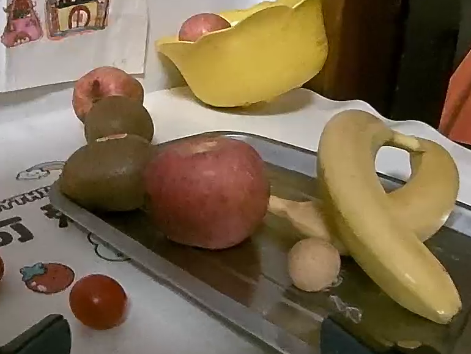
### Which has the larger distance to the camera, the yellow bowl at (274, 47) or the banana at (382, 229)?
The farther one is the yellow bowl.

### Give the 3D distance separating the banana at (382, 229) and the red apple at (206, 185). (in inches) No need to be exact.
roughly 4 inches

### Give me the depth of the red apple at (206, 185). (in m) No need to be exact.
Roughly 0.23 metres.

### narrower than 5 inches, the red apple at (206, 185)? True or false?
true

